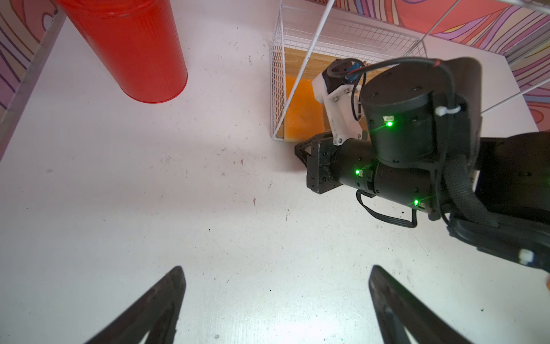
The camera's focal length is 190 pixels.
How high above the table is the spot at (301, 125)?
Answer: Around 3.4cm
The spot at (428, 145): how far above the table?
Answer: Around 19.9cm
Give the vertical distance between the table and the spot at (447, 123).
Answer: Around 21.8cm
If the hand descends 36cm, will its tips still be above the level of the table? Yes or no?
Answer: No
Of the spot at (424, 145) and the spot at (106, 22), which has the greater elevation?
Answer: The spot at (424, 145)
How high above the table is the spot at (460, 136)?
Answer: Around 21.7cm
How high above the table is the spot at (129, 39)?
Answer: Around 10.8cm
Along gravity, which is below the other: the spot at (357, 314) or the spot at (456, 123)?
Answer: The spot at (357, 314)
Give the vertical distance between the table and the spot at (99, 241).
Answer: Around 0.0cm
